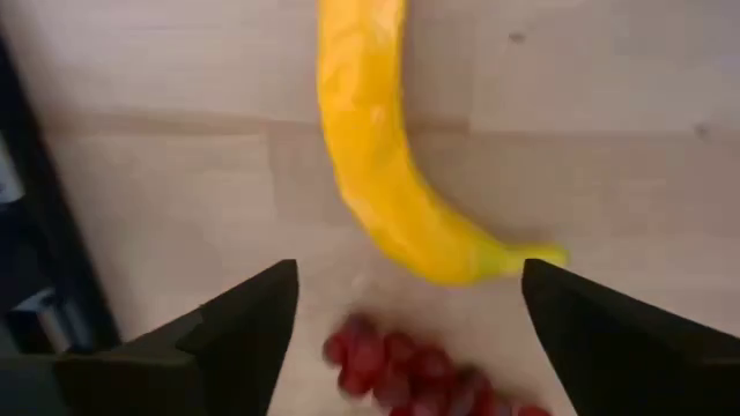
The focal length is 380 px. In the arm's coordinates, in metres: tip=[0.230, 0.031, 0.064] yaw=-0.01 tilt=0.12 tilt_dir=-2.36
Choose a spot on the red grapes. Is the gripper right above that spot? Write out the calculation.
Red grapes: at (404, 372)
Spot straight below the gripper: (408, 220)
Gap right in the image ≈ 0.001 m
Gap up in the image ≈ -0.084 m
Image right, in the arm's axes = (cos(yaw), sin(yaw)) = (cos(-0.01), sin(-0.01)) = (1.000, -0.010)
Image up, in the arm's axes = (-sin(yaw), cos(yaw)) = (0.010, 1.000)
Move = gap right × image right + gap up × image up = 0.001 × (1.000, -0.010) + (-0.084) × (0.010, 1.000) = (0.000, -0.084) m
Goal = tip + move = (0.230, 0.031) + (0.000, -0.084) = (0.230, -0.053) m
Distance to move = √(0.000² + (-0.084)²) = 0.084 m
Lined up (within 0.02 m)? 0.084 ≥ 0.02, so no
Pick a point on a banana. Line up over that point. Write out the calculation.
Banana: at (382, 162)
Spot straight below the gripper: (408, 220)
Gap right in the image ≈ -0.010 m
Gap up in the image ≈ 0.023 m
Image right, in the arm's axes = (cos(yaw), sin(yaw)) = (cos(-0.01), sin(-0.01)) = (1.000, -0.010)
Image up, in the arm's axes = (-sin(yaw), cos(yaw)) = (0.010, 1.000)
Move = gap right × image right + gap up × image up = -0.010 × (1.000, -0.010) + 0.023 × (0.010, 1.000) = (-0.010, 0.023) m
Goal = tip + move = (0.230, 0.031) + (-0.010, 0.023) = (0.220, 0.054) m
Distance to move = √((-0.010)² + 0.023²) = 0.025 m
Lined up to begin with (within 0.02 m)? 0.025 ≥ 0.02, so no
